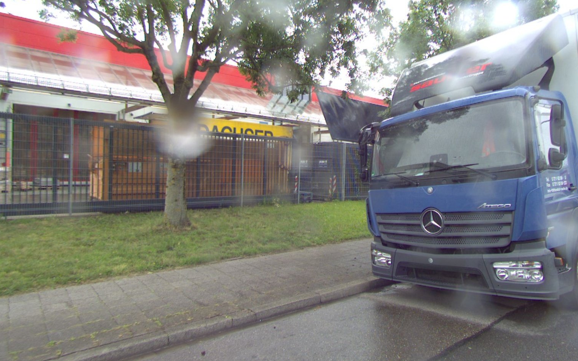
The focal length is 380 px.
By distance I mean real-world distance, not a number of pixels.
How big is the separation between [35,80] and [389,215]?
1818 centimetres

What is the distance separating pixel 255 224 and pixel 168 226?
2.25 meters

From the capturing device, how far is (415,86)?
17.5ft

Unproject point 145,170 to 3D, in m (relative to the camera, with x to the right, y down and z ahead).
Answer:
(-4.33, -0.28, 11.52)

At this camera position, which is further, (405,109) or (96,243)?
(96,243)

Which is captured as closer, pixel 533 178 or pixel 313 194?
pixel 533 178

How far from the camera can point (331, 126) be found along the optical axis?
16.8 m

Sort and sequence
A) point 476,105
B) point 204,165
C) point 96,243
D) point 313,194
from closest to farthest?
1. point 476,105
2. point 96,243
3. point 204,165
4. point 313,194

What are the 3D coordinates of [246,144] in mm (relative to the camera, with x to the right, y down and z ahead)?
(-1552, -1254, 13709)

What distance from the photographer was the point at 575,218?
419 centimetres

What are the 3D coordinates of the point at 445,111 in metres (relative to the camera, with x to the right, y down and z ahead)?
(1.90, -0.80, 4.54)

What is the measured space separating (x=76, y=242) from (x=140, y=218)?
9.02ft

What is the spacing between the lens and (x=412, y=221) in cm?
467

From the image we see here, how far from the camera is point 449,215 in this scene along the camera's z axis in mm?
4318

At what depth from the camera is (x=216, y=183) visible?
512 inches

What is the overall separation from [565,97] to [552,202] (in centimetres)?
163

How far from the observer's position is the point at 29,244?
6.77m

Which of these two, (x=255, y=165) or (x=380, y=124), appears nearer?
(x=380, y=124)

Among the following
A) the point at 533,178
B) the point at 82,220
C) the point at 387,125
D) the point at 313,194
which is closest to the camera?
the point at 533,178

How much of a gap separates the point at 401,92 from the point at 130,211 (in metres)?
8.65

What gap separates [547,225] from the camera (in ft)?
12.1

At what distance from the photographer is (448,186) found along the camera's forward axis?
4306 mm

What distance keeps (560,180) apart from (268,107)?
27.8 metres
